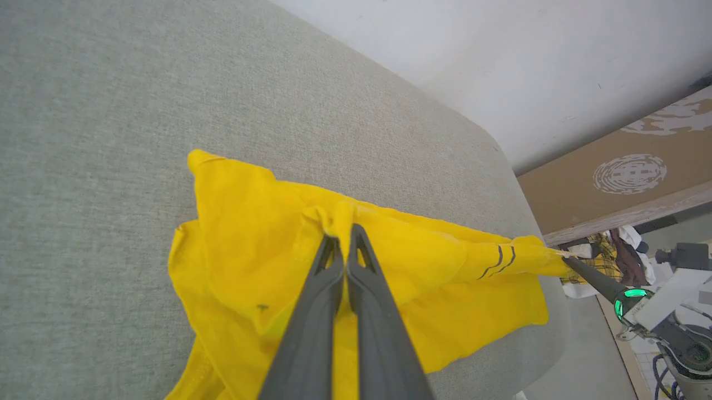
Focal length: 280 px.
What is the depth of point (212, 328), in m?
0.134
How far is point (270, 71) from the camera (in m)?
0.255
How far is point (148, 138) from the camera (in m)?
0.162
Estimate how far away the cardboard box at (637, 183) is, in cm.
86.6
